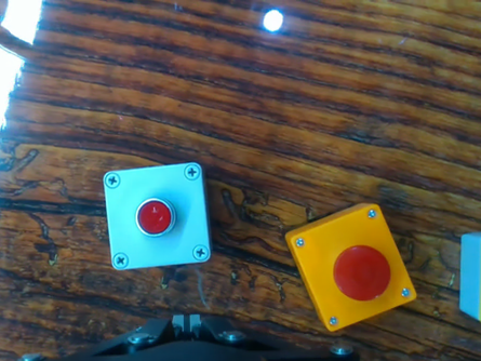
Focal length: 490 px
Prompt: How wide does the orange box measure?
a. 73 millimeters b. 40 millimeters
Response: a

